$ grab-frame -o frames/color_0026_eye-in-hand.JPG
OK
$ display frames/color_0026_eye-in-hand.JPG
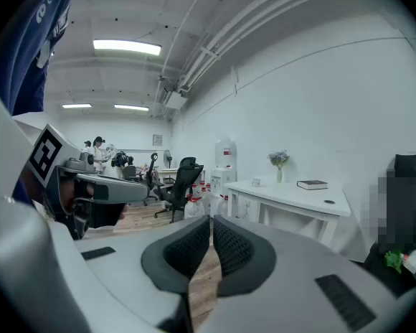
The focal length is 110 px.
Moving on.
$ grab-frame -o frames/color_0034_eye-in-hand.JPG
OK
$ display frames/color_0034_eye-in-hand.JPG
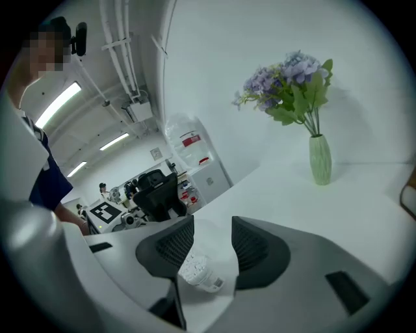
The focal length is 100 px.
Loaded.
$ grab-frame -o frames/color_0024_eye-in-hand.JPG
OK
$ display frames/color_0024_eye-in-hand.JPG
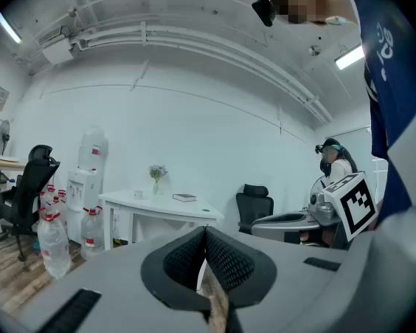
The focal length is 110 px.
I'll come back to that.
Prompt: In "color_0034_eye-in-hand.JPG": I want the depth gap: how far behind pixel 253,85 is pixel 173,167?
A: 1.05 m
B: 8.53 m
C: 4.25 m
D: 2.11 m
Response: C

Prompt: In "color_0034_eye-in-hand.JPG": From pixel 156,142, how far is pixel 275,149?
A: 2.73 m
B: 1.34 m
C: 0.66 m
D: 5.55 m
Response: D

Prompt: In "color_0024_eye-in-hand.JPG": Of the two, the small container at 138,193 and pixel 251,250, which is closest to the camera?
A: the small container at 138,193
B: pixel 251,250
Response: B

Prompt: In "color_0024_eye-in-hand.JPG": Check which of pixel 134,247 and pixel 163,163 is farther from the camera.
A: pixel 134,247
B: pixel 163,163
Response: B

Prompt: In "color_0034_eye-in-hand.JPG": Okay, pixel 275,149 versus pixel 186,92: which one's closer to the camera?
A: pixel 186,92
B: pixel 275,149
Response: B

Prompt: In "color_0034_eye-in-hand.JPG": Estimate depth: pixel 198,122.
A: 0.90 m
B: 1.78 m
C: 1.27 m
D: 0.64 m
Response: A

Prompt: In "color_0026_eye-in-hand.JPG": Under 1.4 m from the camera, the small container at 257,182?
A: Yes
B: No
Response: A

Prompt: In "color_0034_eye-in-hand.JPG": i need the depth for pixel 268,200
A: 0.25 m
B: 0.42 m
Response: A

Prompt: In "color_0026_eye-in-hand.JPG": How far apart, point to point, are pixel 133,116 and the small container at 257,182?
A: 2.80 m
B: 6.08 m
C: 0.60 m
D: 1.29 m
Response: B

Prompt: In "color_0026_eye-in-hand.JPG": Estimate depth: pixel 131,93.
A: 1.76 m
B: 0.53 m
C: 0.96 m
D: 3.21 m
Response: D

